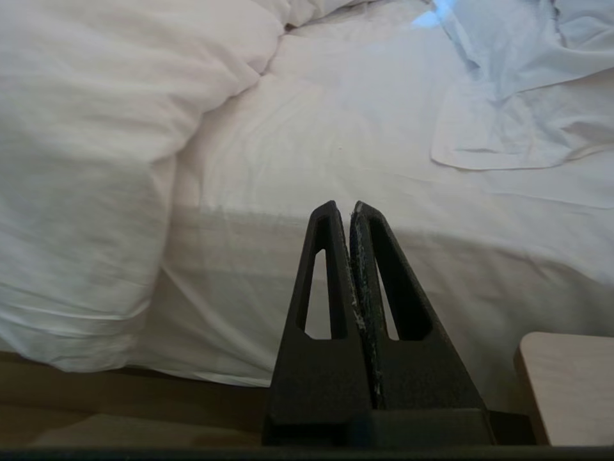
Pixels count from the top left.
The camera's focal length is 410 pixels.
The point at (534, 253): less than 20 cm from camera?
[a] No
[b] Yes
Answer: a
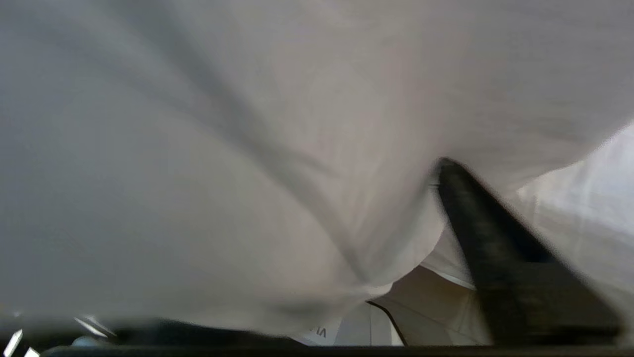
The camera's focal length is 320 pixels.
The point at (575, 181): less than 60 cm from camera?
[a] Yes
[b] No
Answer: a
